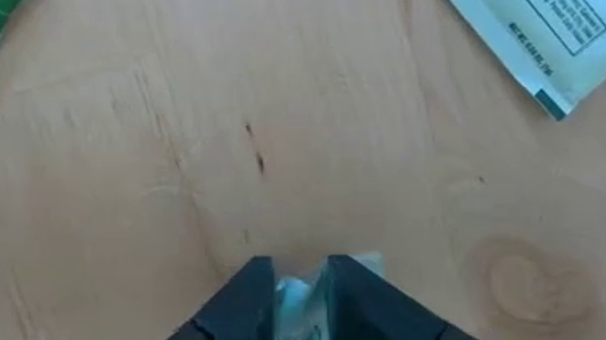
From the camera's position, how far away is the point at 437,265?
104mm

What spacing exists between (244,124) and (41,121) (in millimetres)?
39

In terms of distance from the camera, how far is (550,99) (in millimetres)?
101

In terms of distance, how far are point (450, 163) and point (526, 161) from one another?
1.4 cm

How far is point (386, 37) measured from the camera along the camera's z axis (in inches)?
3.84

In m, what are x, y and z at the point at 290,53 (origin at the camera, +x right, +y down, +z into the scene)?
(-0.002, -0.021, 0.096)

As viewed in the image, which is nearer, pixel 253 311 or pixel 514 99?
pixel 253 311

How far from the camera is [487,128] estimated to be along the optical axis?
101 mm

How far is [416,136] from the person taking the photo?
0.100 m

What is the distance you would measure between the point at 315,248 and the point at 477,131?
3.7 centimetres

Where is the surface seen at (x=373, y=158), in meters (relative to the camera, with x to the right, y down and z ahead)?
(0.013, -0.002, 0.100)

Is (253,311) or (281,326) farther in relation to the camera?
(281,326)

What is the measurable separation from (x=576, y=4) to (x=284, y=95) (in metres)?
0.054

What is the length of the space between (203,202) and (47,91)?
0.119 feet

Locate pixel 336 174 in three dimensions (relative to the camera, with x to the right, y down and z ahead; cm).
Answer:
(0.6, 0.1, 10.0)

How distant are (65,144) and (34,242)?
0.021 m

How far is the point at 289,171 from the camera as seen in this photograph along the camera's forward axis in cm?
9.9

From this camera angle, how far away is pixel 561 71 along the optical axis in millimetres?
101

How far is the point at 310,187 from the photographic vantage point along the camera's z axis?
10.0 centimetres

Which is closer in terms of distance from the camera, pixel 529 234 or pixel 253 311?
pixel 253 311

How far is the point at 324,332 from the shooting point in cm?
10.3
